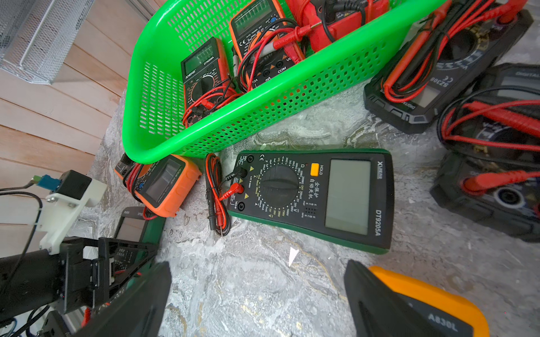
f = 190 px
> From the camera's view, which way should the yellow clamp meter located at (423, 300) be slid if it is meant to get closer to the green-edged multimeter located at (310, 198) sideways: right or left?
Left
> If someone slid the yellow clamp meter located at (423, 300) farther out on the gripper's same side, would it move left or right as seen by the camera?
Right
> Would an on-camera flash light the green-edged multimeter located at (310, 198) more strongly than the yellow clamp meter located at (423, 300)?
No
